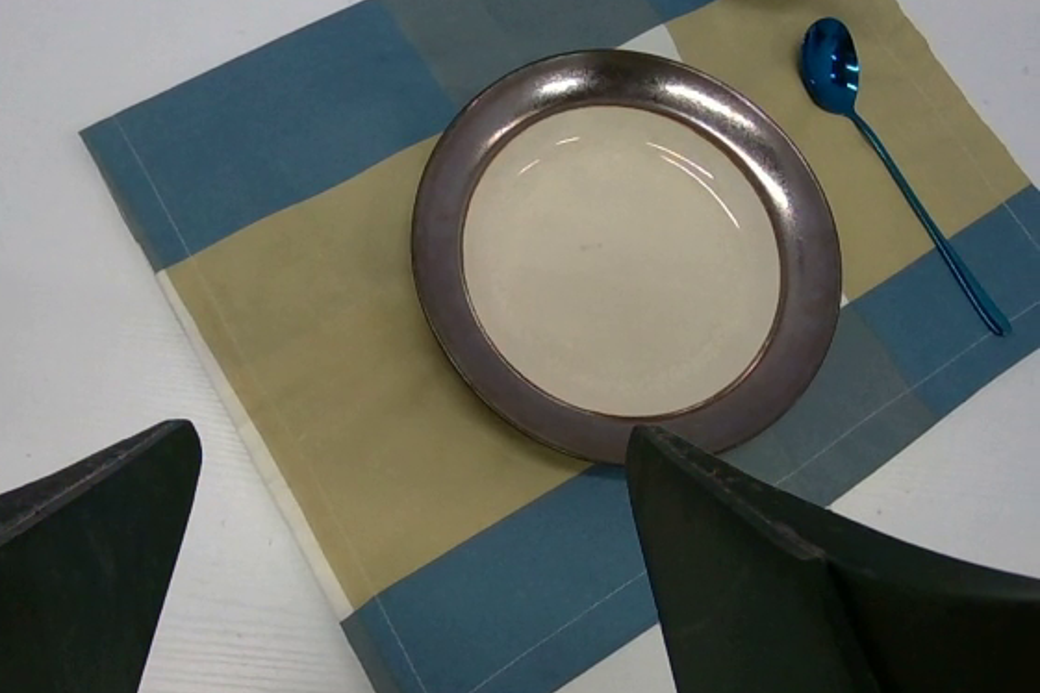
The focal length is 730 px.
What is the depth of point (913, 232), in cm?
41.0
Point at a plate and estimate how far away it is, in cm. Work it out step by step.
Location: (629, 264)
Opposite edges: (414, 278), (834, 231)
Apparent span = √((834 − 414)² + (278 − 231)²) = 423 px
Physical span ≈ 22.2 cm
Depth = focal length × physical span / apparent span = 730 × 22.2 / 423 = 38.3 cm
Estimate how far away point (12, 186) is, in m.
0.376
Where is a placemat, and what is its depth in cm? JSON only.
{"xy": [473, 554], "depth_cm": 35.2}
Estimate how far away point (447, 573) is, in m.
0.349
